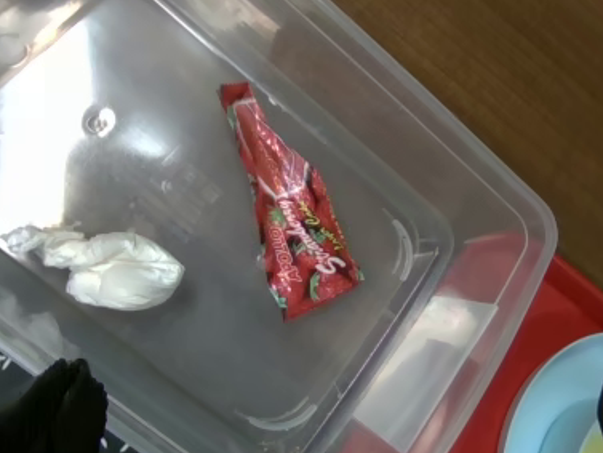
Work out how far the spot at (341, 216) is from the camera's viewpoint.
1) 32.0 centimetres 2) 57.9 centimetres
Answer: 1) 32.0 centimetres
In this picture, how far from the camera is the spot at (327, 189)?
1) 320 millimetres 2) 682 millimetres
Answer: 1) 320 millimetres
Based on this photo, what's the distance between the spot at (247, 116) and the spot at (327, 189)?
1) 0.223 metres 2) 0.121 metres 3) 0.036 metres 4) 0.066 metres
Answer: 4) 0.066 metres
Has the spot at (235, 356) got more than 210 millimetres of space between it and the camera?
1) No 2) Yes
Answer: 2) Yes
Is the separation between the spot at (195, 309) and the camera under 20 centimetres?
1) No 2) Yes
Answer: 1) No
